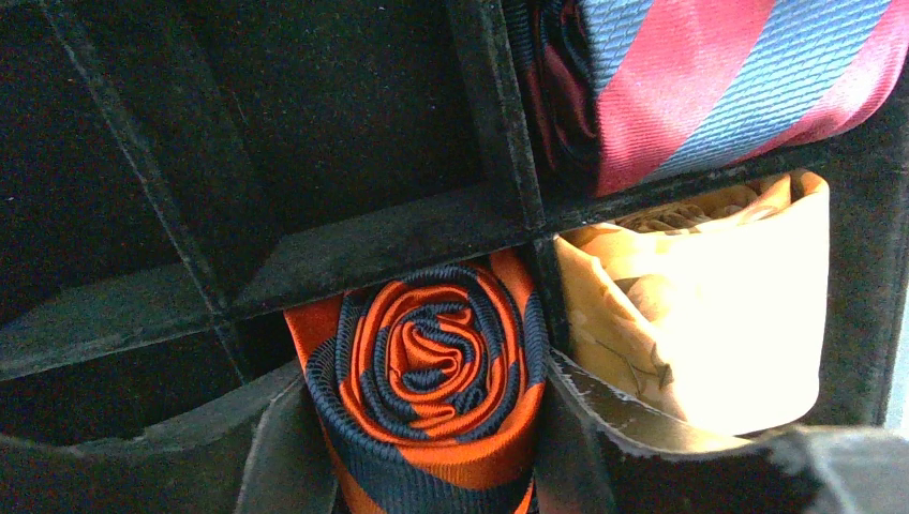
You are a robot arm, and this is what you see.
<question>Does the direction the gripper faces take it within 2 centimetres of the divider @ (407, 230)?
A: Yes
B: No</question>
<answer>B: No</answer>
<question>Under 5 centimetres from my fingertips to the gold roll @ (696, 312)?
A: No
B: Yes</question>
<answer>A: No</answer>
<question>If we only count the gripper's forward direction, how far is the divider @ (407, 230) from the fingertips?</question>
<answer>1.1 centimetres</answer>
